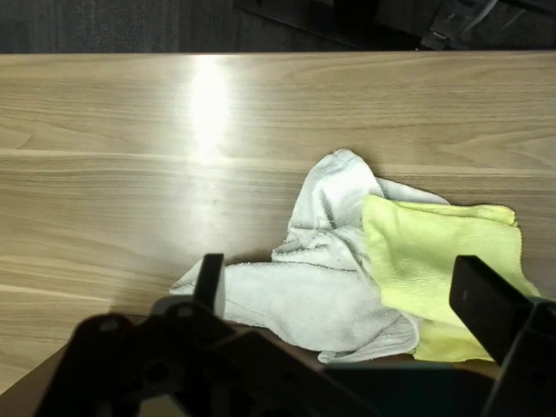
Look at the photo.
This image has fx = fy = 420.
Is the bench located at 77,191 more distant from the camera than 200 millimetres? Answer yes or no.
yes
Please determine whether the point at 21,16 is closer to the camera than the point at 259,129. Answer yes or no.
no
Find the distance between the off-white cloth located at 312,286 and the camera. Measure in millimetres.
420 millimetres
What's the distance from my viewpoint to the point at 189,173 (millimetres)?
470 millimetres
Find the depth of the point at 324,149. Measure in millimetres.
441 millimetres
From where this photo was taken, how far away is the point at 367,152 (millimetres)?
434 millimetres
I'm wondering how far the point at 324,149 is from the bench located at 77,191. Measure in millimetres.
294 millimetres
